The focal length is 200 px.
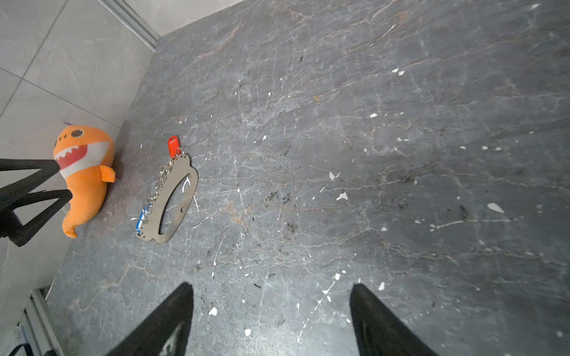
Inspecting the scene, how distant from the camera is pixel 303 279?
0.203 m

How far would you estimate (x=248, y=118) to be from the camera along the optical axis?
0.311 metres

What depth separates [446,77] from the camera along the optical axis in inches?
7.65

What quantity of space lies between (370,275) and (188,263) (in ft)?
0.764

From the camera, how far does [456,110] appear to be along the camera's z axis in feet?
0.600

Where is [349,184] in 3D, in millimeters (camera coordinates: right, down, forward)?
(81, 6, 209)

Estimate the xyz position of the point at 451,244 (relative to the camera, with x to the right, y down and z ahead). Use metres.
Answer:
(0.143, 0.049, 0.158)

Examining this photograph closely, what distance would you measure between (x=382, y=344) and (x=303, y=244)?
0.147 meters

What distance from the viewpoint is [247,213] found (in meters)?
0.259

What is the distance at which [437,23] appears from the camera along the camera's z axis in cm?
21.4

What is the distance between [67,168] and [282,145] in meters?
0.471

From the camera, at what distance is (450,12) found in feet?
0.693

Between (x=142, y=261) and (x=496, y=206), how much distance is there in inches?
17.33

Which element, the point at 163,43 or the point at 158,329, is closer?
the point at 158,329

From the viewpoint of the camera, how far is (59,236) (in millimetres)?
533

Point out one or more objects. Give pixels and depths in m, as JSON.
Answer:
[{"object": "blue-tagged key", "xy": [142, 220], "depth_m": 0.365}, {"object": "orange plush toy", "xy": [83, 172], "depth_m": 0.427}, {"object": "red-tagged key", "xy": [174, 145], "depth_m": 0.385}]

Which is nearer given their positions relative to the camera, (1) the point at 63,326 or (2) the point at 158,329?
(2) the point at 158,329
